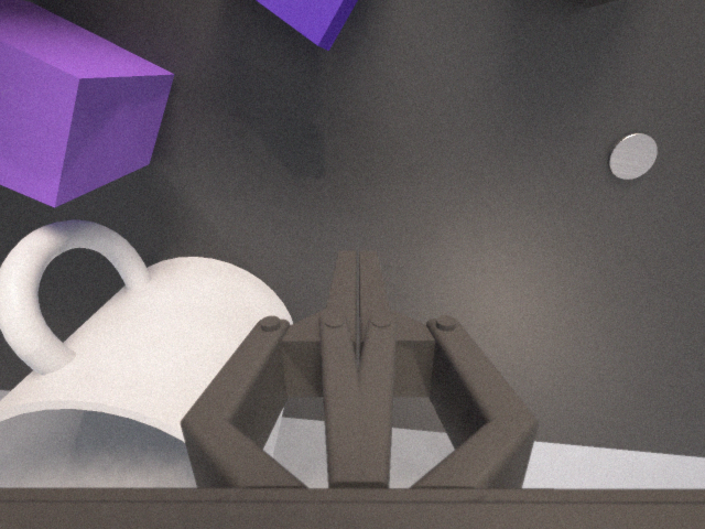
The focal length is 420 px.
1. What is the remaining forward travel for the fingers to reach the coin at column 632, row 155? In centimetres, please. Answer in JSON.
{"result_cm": 4.4}
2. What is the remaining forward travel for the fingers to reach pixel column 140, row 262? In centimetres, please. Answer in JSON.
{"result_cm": 2.5}
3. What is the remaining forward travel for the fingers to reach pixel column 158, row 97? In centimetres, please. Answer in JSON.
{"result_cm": 3.9}
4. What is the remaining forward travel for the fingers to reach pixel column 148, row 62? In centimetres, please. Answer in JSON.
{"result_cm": 4.7}
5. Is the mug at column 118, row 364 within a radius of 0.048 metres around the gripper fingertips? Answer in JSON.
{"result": false}
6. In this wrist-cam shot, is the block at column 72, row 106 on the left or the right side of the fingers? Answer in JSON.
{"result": "left"}
